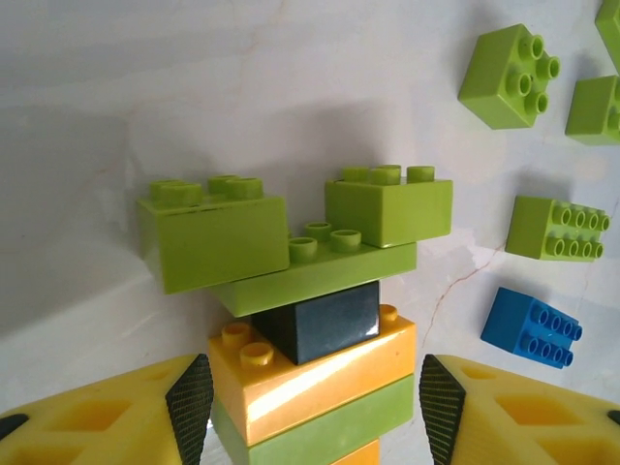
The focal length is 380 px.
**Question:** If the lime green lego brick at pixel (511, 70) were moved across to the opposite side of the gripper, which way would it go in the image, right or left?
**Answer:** left

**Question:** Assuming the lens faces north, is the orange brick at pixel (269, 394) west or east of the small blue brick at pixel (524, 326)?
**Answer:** west

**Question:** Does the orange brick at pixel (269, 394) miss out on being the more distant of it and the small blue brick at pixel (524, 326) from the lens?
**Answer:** yes

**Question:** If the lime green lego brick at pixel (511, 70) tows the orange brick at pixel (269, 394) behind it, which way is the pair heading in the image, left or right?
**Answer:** right

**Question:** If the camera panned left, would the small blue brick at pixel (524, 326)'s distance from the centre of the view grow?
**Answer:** yes

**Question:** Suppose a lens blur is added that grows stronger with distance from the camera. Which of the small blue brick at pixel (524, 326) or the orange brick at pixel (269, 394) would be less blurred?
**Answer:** the orange brick

